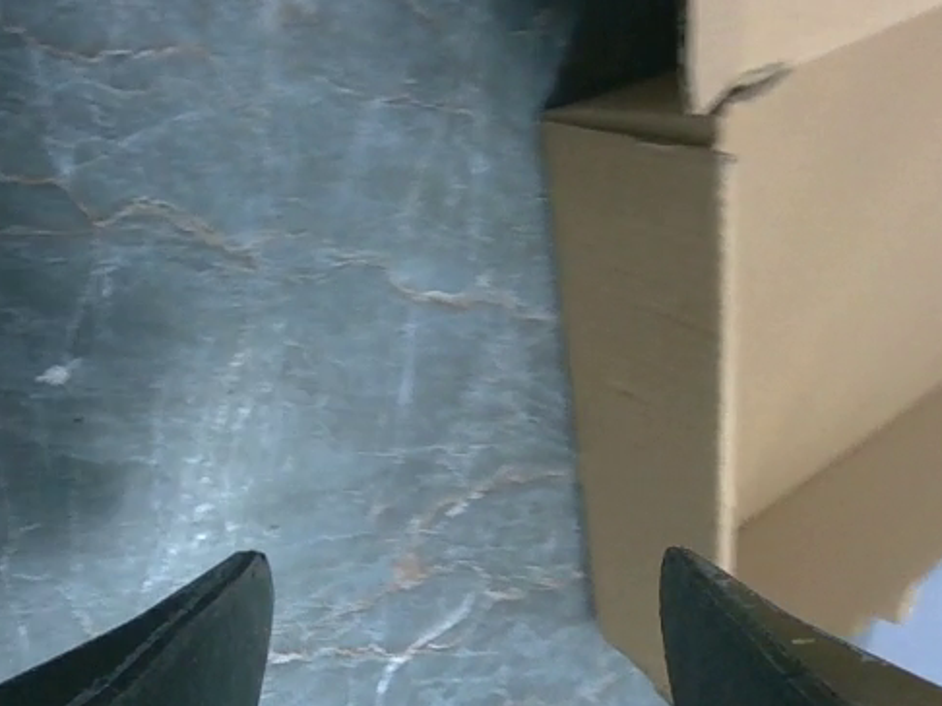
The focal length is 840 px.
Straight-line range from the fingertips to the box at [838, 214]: 21.7 cm.
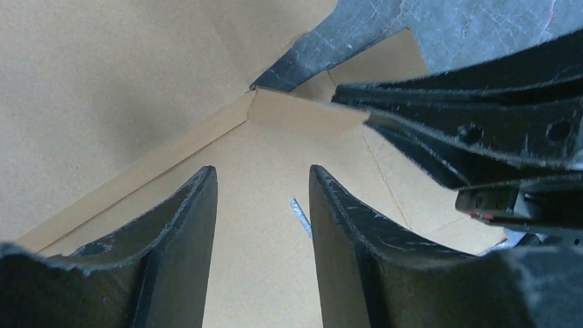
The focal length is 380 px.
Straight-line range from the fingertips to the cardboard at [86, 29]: 9.2 cm.
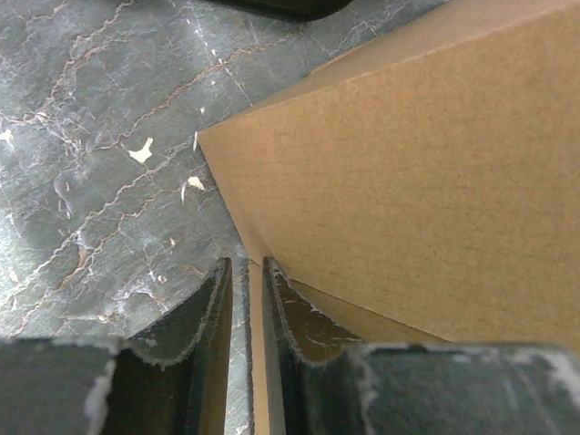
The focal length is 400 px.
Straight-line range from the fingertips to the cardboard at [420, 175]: 8.3 cm.
